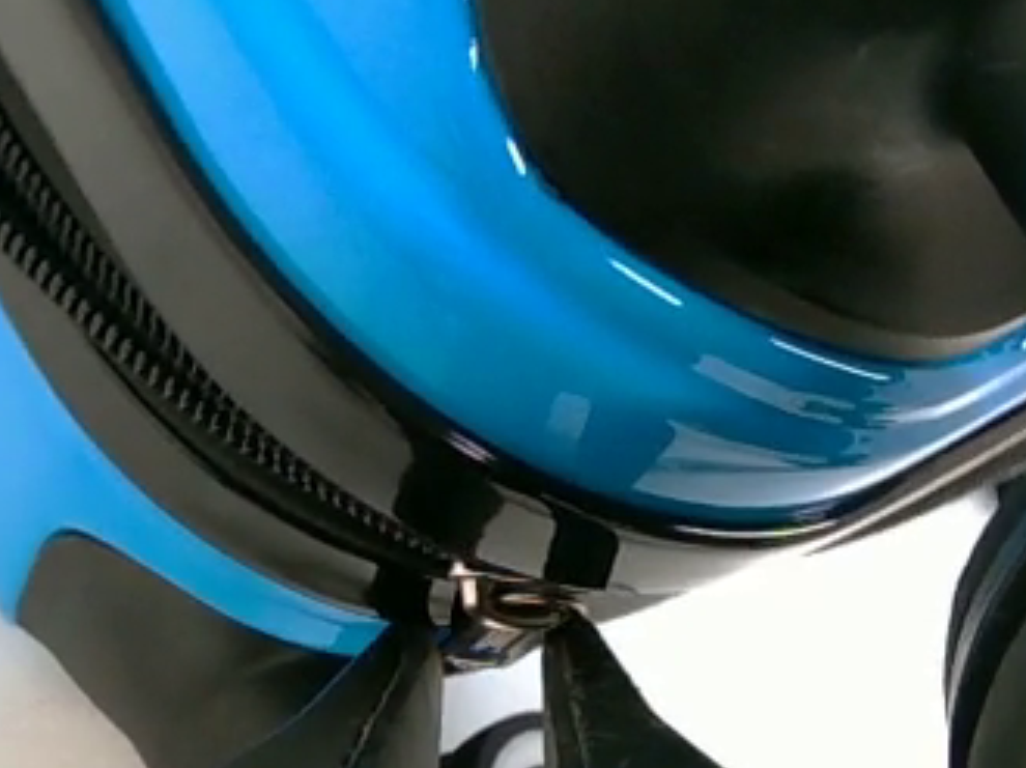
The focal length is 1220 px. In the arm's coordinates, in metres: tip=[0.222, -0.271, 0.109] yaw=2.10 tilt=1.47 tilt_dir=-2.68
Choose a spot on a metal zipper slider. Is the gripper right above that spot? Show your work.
Metal zipper slider: pixel (502, 595)
Where the gripper would land: (486, 641)
Gap right in the image ≈ -0.008 m
Gap up in the image ≈ -0.004 m
Image right, in the arm's axes = (cos(yaw), sin(yaw)) = (cos(2.10), sin(2.10)) = (-0.505, 0.863)
Image up, in the arm's axes = (-sin(yaw), cos(yaw)) = (-0.863, -0.505)
Move = gap right * image right + gap up * image up = -0.008 * (-0.505, 0.863) + (-0.004) * (-0.863, -0.505) = (0.007, -0.005) m
Goal = tip + move = (0.222, -0.271) + (0.007, -0.005) = (0.229, -0.276) m
Distance to move = sqrt(0.007^2 + (-0.005)^2) = 0.009 m
Lined up (within 0.02 m)? 0.009 < 0.02, so yes
